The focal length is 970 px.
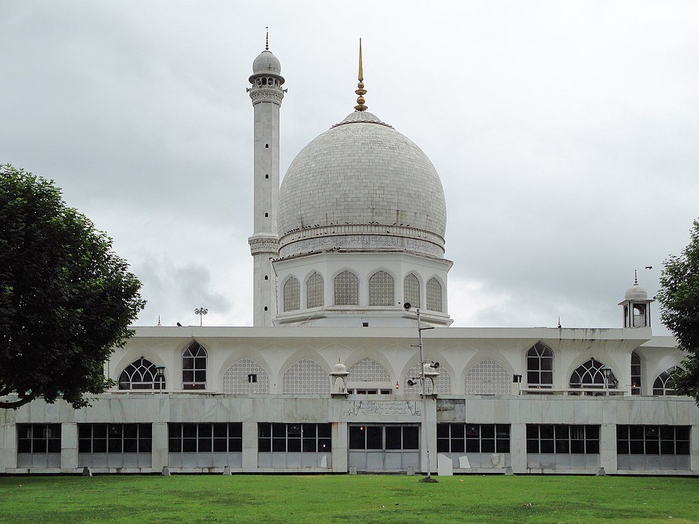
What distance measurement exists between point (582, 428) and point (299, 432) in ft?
42.5

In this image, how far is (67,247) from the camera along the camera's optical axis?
116 ft

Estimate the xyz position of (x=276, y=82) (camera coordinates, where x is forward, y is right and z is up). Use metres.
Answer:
(70.94, -5.38, 13.14)

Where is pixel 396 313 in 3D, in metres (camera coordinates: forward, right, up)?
(54.12, 2.65, -2.88)

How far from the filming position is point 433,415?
43344 millimetres

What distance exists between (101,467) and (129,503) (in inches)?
701

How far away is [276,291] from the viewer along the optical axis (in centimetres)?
6806

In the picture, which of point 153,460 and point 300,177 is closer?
point 153,460

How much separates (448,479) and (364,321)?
18593 millimetres

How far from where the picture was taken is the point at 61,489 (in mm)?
31625

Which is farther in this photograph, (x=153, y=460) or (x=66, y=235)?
(x=153, y=460)

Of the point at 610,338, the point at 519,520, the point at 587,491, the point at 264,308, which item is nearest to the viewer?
the point at 519,520

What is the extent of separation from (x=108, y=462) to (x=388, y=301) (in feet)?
61.1

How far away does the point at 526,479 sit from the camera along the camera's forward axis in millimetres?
37219

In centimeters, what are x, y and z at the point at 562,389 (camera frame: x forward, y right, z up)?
(5228, 1152, -688)

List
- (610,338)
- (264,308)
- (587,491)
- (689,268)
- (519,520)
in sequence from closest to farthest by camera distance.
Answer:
(519,520) < (587,491) < (689,268) < (610,338) < (264,308)

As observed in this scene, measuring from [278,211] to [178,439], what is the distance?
2054 cm

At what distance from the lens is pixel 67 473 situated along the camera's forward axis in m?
42.8

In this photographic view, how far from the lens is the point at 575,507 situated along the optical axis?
25875 mm

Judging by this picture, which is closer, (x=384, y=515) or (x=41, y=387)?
(x=384, y=515)

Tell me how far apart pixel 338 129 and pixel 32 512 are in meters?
39.3

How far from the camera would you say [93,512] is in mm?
24656

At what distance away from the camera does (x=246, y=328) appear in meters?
51.7
